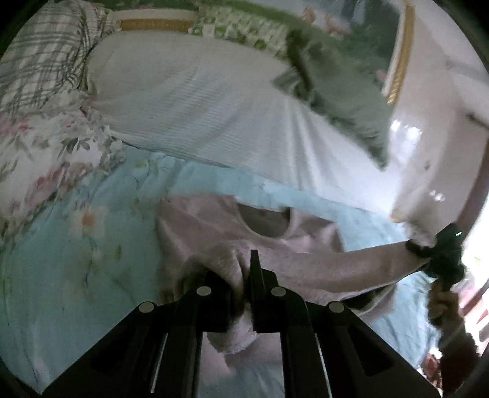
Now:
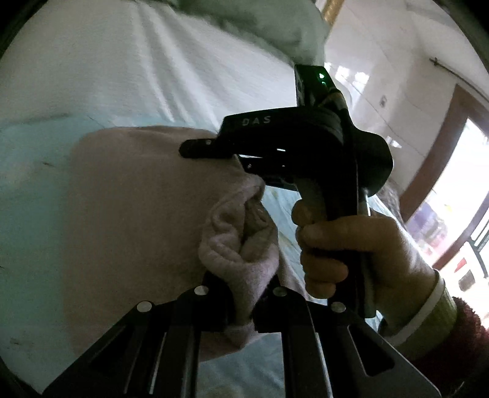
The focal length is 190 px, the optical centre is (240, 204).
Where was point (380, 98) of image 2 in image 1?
[425, 163]
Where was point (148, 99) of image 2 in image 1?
[285, 171]
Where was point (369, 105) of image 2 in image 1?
[416, 168]
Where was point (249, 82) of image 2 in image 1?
[343, 167]
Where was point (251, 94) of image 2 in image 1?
[343, 175]
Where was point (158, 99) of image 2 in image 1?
[291, 172]
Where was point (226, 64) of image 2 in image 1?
[333, 153]
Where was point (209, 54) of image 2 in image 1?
[325, 145]
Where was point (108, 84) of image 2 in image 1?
[262, 154]
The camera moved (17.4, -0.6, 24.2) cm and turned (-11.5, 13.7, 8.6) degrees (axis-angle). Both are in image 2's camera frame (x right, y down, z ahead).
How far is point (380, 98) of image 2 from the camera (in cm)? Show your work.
Same point in image 1: (425, 163)
Lens distortion: too large to triangulate
Depth: about 92.9 cm
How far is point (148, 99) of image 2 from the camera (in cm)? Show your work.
Same point in image 1: (285, 171)
Lens distortion: too large to triangulate
Depth: about 32.2 cm
